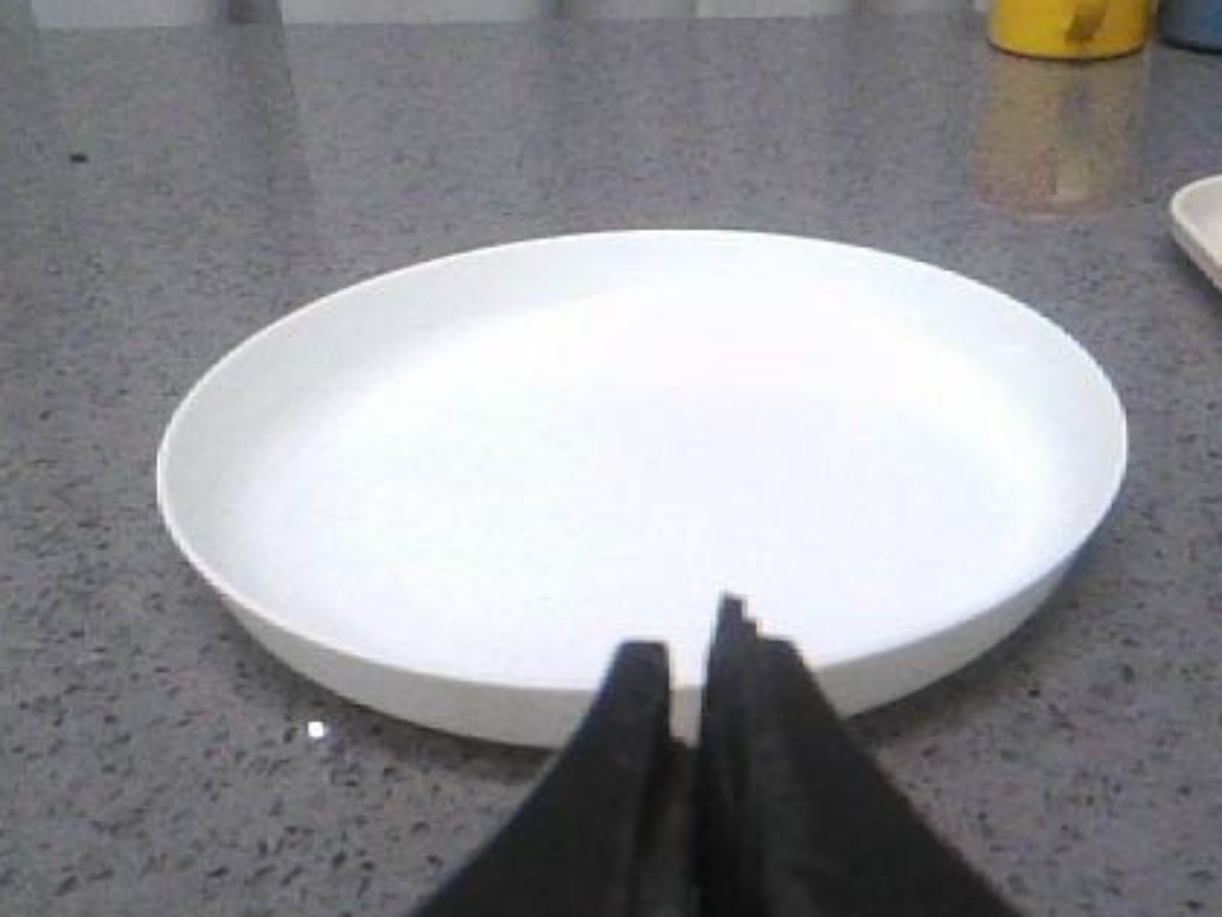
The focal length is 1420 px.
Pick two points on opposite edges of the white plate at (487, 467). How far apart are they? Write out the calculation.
Physical size ≈ 17.1 cm
Opposite edges: (167, 524), (1123, 441)
Size in the image = √((1123 − 167)² + (524 − 441)²) = 960 px
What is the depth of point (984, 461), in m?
0.29
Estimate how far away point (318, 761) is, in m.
0.22
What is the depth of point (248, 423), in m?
0.29
